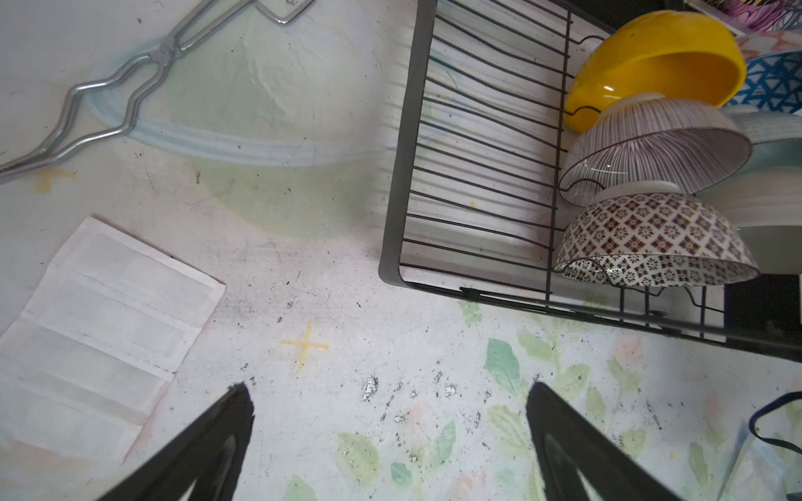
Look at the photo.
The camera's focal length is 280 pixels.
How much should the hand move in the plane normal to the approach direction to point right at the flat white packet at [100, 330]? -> left: 17.6 cm and down: 3.4 cm
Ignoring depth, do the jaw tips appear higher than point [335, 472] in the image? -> yes
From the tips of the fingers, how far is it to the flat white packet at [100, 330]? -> 19.3 cm
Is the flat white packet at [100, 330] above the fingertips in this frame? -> yes
